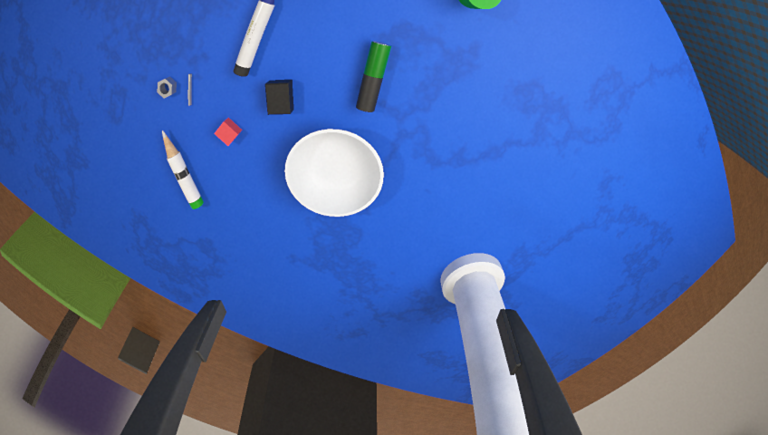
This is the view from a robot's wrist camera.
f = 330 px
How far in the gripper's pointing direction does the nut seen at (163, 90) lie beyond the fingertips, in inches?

8.8 in

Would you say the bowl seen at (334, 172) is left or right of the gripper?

left

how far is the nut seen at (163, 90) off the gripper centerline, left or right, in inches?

left: 8.9 in

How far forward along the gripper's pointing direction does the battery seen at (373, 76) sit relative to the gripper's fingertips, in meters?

0.218 m

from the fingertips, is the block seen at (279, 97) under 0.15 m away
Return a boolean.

false

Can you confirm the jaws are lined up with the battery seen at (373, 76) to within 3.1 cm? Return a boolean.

false

